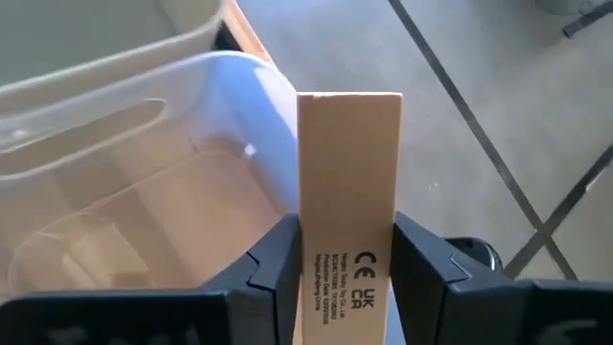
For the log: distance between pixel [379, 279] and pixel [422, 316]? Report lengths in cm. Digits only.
2.8

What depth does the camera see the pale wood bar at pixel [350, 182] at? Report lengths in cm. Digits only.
9.2

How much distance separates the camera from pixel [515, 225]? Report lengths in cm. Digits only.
148.9

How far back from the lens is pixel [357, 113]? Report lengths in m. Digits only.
0.088

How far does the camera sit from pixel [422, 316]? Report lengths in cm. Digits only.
7.3

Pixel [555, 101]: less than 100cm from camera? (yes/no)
no

